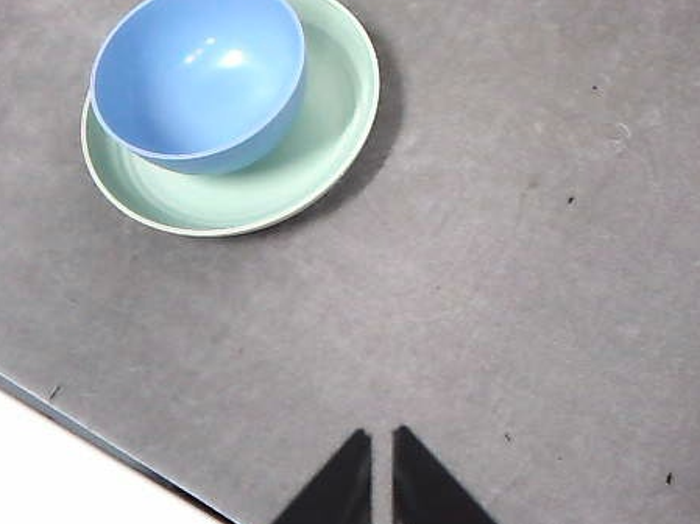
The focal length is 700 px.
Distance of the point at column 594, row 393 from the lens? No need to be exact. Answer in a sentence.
The depth of the point at column 594, row 393 is 37 centimetres.

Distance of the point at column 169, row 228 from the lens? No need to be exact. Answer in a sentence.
The depth of the point at column 169, row 228 is 44 centimetres.

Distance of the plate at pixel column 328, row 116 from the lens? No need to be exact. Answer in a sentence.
The depth of the plate at pixel column 328, row 116 is 46 centimetres.

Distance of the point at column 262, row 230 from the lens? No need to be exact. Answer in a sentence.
The depth of the point at column 262, row 230 is 45 centimetres.

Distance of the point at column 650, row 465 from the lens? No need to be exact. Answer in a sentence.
The depth of the point at column 650, row 465 is 35 centimetres.

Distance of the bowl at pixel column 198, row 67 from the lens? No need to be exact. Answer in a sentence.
The depth of the bowl at pixel column 198, row 67 is 49 centimetres.

